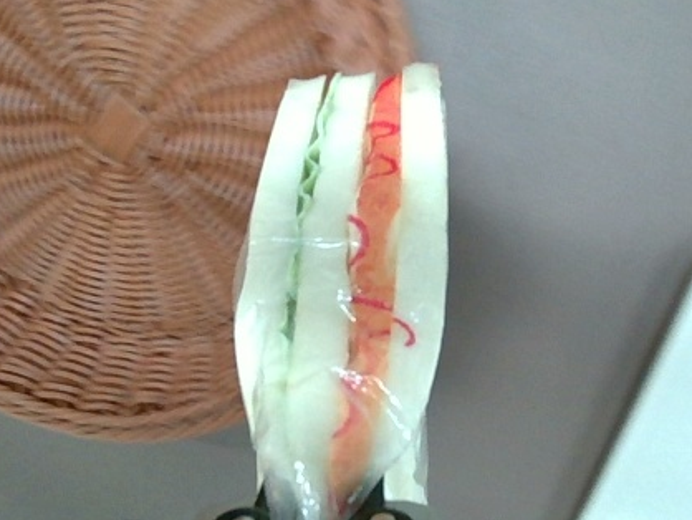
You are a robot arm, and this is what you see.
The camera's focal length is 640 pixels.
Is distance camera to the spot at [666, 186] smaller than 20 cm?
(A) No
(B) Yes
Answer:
(A)
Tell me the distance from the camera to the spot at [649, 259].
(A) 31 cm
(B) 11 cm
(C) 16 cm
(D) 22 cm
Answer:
(A)
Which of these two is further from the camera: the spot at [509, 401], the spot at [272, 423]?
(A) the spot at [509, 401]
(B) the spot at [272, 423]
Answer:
(A)
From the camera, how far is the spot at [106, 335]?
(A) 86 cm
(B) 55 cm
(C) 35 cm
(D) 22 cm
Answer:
(C)
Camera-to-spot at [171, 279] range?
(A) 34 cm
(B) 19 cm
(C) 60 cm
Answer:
(A)
